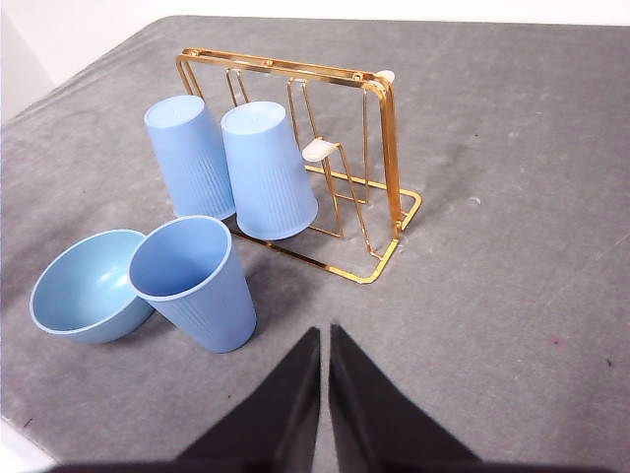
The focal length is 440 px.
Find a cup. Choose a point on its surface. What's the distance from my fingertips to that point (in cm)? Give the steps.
Where the fingertips would meet: pixel (326, 341), depth: about 12.3 cm
Cup: pixel (184, 268), depth: about 38.4 cm
Forward = object depth - fingertip depth = 38.4 - 12.3 = 26.1 cm
Right of the fingertips: about -12.0 cm
Down from the fingertips: about -0.1 cm
Straight-line distance = sqrt(forward^2 + right^2 + down^2) = sqrt(26.1^2 + (-12.0)^2 + (-0.1)^2) = 28.7 cm
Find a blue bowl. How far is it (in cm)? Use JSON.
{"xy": [84, 300], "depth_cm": 44.9}
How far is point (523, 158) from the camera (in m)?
0.482
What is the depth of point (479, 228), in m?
0.433
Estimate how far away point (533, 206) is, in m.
0.436
